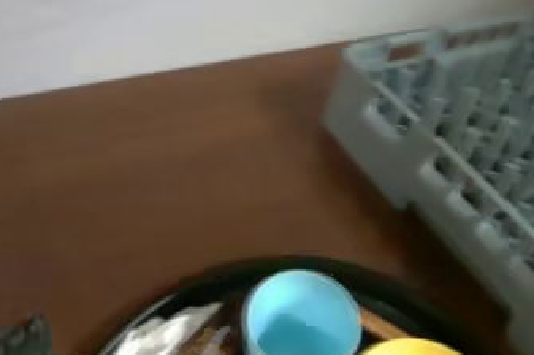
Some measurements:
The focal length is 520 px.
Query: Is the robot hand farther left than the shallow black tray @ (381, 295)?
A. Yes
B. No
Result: A
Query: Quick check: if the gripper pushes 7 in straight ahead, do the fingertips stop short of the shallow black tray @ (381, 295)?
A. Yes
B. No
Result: A
